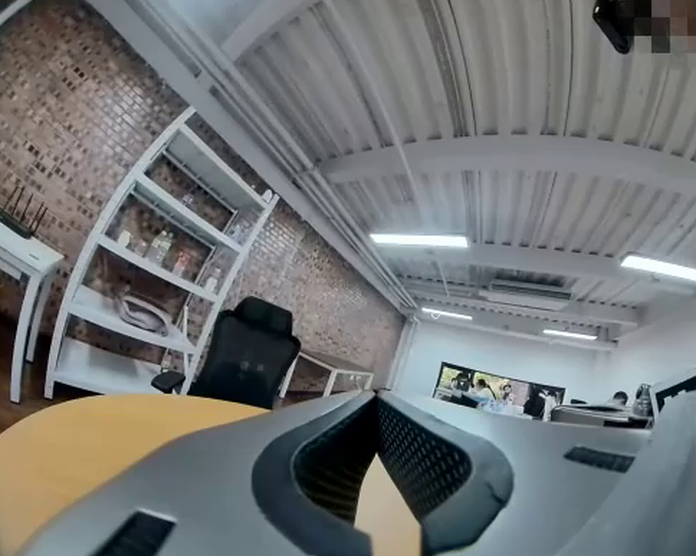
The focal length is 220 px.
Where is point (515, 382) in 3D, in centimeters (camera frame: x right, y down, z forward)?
(396.4, 257.9, 401.8)

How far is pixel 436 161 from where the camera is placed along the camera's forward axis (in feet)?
5.19

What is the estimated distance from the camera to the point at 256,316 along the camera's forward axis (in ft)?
3.86

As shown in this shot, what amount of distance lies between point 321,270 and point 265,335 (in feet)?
6.83

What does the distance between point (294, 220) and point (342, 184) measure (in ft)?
2.61

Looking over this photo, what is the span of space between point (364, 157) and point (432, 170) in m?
0.73

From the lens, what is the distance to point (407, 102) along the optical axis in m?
1.44

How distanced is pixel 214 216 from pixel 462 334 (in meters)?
5.59

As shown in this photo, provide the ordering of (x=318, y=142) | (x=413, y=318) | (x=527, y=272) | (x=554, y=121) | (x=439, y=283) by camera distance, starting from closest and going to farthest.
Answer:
1. (x=554, y=121)
2. (x=318, y=142)
3. (x=527, y=272)
4. (x=439, y=283)
5. (x=413, y=318)

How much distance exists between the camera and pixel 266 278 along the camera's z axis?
248.8 centimetres

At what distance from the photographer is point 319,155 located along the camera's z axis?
7.944 ft

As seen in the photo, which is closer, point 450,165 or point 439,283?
point 450,165

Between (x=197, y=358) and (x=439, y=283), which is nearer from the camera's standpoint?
(x=197, y=358)

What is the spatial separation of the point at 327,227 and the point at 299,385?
94.08 inches

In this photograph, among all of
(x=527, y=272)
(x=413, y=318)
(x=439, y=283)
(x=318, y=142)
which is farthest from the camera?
(x=413, y=318)

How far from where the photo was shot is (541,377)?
3.66m

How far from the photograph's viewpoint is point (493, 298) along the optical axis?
336.8cm

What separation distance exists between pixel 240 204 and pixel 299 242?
1.04m

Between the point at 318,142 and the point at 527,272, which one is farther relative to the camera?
the point at 527,272

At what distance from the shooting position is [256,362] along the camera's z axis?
1.11 metres

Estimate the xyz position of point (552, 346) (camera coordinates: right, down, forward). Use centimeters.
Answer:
(482.3, 168.4, 372.1)

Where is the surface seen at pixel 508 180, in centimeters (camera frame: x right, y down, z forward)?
(151.3, -95.8, 164.8)

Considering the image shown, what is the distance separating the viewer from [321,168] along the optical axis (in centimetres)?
238.3
